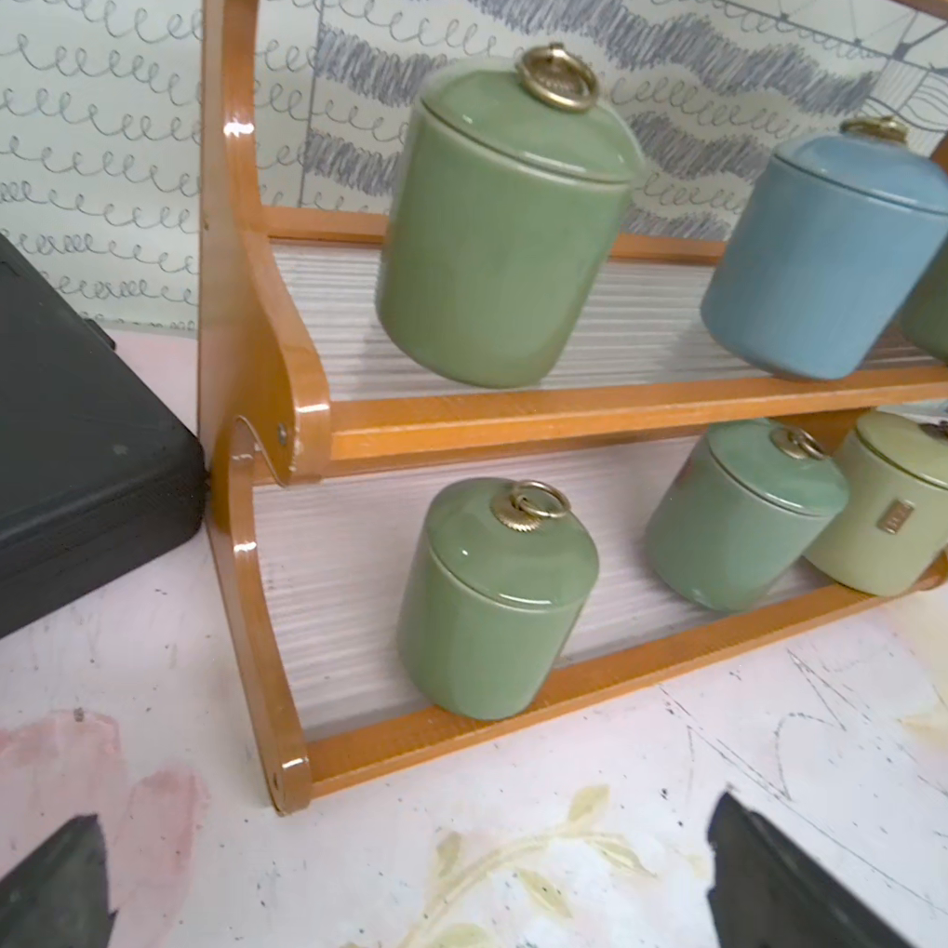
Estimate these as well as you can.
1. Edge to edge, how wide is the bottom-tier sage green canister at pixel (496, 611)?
7.0 cm
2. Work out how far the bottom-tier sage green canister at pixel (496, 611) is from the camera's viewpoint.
23.9 cm
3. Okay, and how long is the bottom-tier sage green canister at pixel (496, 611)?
9.9 cm
